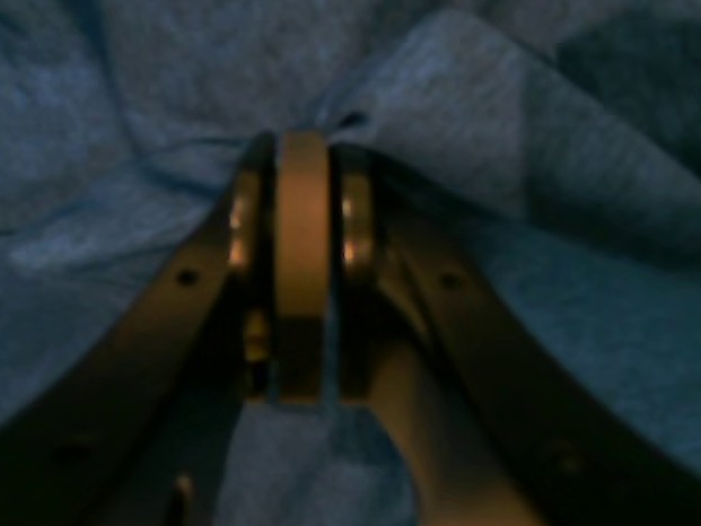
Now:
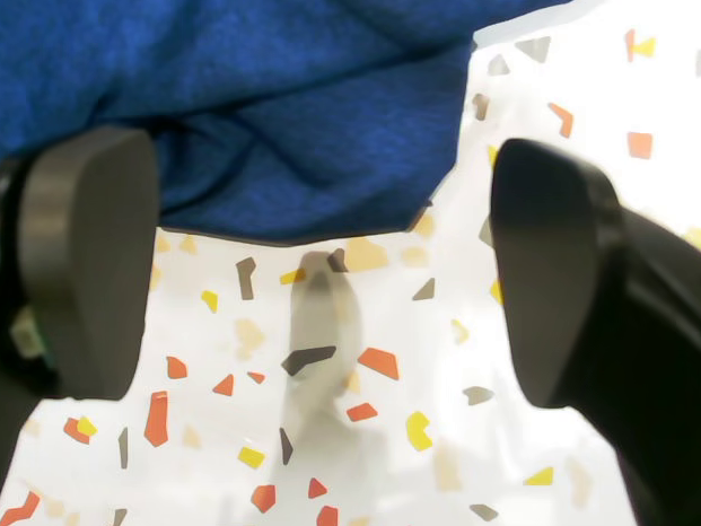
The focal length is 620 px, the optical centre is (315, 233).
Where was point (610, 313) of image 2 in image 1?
on the gripper
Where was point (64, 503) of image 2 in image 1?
out of view
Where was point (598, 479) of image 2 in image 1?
out of view
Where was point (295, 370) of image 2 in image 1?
out of view
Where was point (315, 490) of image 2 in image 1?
out of view
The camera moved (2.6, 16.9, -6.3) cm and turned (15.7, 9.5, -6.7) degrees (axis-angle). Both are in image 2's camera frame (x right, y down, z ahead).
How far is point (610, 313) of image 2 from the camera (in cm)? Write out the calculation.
Same point in image 1: it moves with the camera, so can't triangulate
Depth by eye ≈ 7.5 cm
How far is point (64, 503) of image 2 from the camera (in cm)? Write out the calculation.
Same point in image 1: out of view, so can't triangulate
Depth by eye ≈ 23.7 cm
